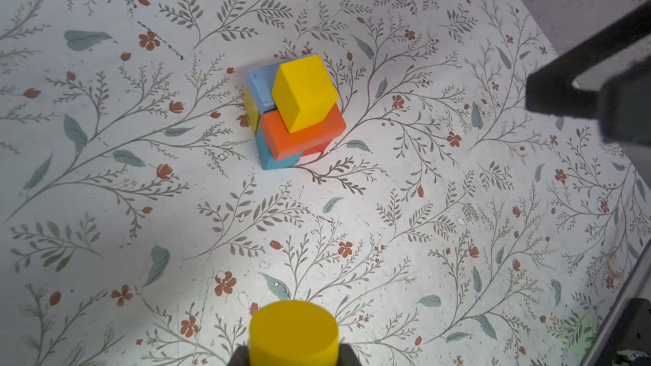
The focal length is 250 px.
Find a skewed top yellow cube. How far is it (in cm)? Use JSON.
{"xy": [303, 90], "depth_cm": 15.9}
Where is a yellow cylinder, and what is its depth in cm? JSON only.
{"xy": [293, 329], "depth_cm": 8.3}
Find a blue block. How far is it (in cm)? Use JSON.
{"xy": [261, 76], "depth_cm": 18.7}
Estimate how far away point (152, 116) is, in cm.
20.6
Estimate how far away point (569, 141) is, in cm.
33.7
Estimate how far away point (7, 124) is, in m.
0.179
